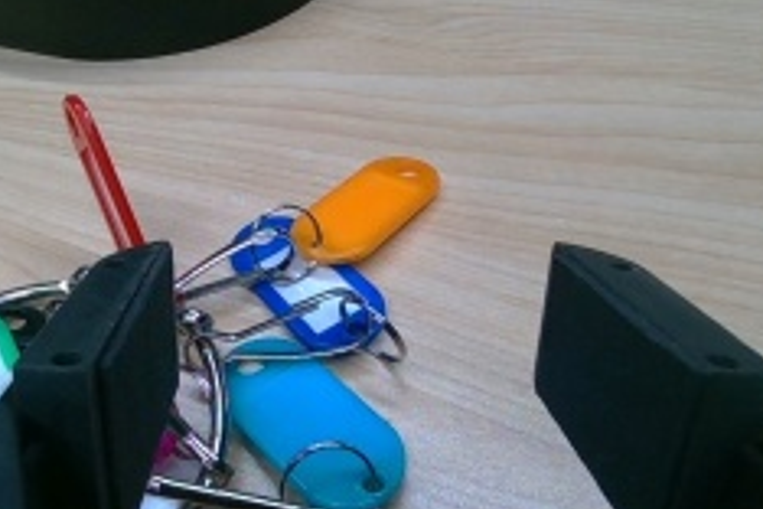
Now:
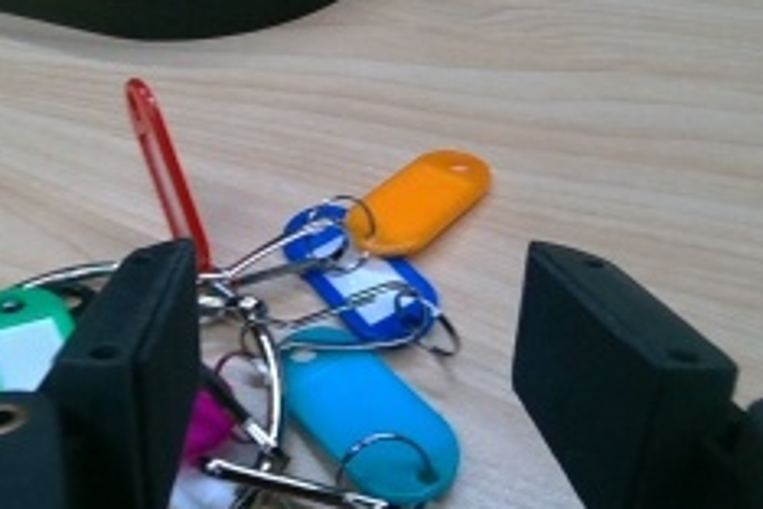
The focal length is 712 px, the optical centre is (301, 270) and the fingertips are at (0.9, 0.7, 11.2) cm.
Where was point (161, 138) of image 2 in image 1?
[99, 153]
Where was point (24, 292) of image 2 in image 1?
out of view
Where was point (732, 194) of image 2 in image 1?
[678, 189]
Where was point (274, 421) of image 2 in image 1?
[217, 435]
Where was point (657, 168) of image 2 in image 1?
[604, 166]
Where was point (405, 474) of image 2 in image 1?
[351, 483]
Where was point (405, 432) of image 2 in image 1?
[351, 440]
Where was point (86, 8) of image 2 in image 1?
[37, 30]
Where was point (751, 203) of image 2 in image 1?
[697, 197]
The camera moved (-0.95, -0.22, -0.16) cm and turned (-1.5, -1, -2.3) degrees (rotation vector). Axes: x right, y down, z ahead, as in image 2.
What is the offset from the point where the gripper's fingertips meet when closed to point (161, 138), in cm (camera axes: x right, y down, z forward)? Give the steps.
Same point in image 1: (99, 153)
Lens distortion: small
With the camera's turn undone = (99, 153) rotated by (1.5, 1, 2.3) degrees = (117, 127)
Disparity in x = 117 - 161 = -44 px
Pixels from centre = 117 - 301 = -184 px
Depth = (focal length * move right - pixels from centre * move ahead) / disparity = (712 * (-0.95) - (-184) * (-0.16)) / (-44) = (-676.4 - 29.44) / (-44) = -705.84 / (-44) = 16.0 cm
Right of the camera = (x - centre x) * depth / focal length = (161 - 301) * 16.0 / 712 = -3.1 cm
Down from the camera = (y - centre y) * depth / focal length = (138 - 270) * 16.0 / 712 = -3.0 cm
Offset = (right, down, depth) - fingertips = (-3.1, -3.0, 16.0) - (0.9, 0.7, 11.2) = (-4.0, -3.7, 4.8) cm
If I closed now, would that point be between the fingertips? no
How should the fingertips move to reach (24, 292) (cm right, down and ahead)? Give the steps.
Same point in image 1: out of view, so can't triangulate
Depth ≈ 16.1 cm
Right of the camera = (x - centre x) * depth / focal length = (24 - 301) * 16.1 / 712 = -6.3 cm
Down from the camera = (y - centre y) * depth / focal length = (292 - 270) * 16.1 / 712 = 0.5 cm
Offset = (right, down, depth) - fingertips = (-6.3, 0.5, 16.1) - (0.9, 0.7, 11.2) = (-7.2, -0.2, 4.9) cm
If I closed now, would that point be between the fingertips? no
